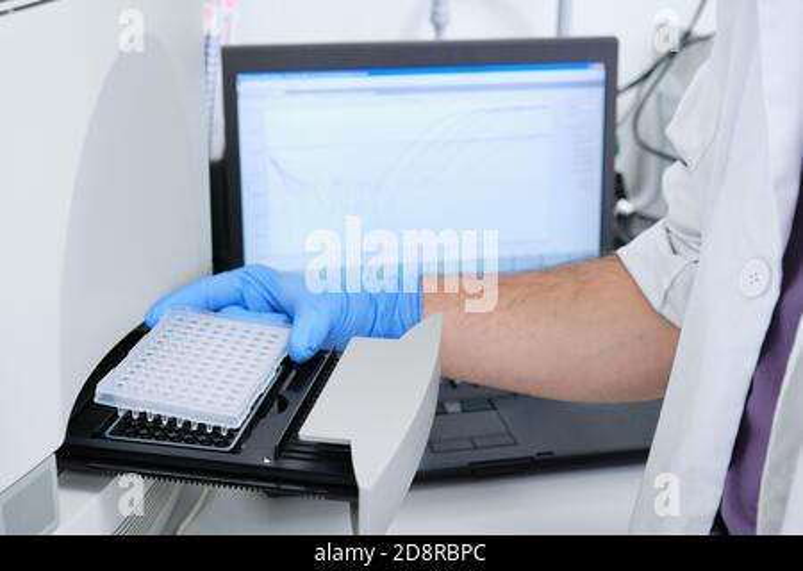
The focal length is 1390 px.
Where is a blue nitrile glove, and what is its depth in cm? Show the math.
Position in the image: (298, 309)
Edge pixels: (163, 298), (420, 320)
Size in the image = √((420 - 163)² + (320 - 298)²) = 258 px
Real size ≈ 17.2 cm
Depth = focal length × real size / size in the image = 1390 × 17.2 / 258 = 92.7 cm
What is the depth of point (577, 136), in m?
1.116
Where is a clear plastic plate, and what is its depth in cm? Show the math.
Position in the image: (197, 370)
Edge pixels: (95, 393), (286, 348)
Size in the image = √((286 - 95)² + (393 - 348)²) = 196 px
Real size ≈ 10.9 cm
Depth = focal length × real size / size in the image = 1390 × 10.9 / 196 = 77.3 cm
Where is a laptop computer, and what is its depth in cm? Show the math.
Position in the image: (427, 179)
Edge pixels: (302, 47), (652, 436)
Size in the image = √((652 - 302)² + (436 - 47)²) = 523 px
Real size ≈ 40.9 cm
Depth = focal length × real size / size in the image = 1390 × 40.9 / 523 = 108.7 cm
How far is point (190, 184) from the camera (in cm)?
90.8
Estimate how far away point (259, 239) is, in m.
1.087
